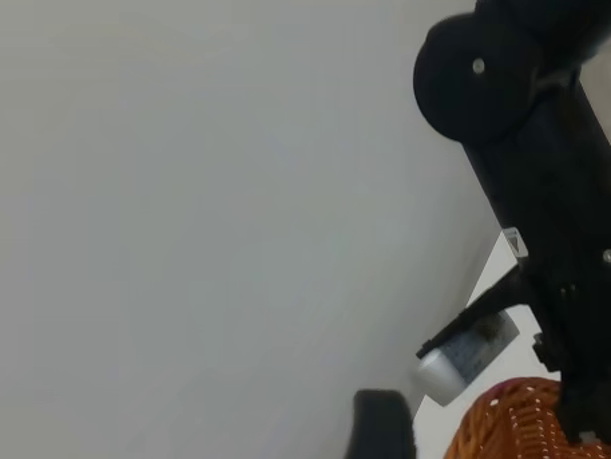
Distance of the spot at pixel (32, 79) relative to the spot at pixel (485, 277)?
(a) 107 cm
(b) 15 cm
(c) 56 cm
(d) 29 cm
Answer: c
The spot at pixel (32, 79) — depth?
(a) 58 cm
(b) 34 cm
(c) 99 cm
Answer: a
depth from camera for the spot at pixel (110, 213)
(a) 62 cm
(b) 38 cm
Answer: a
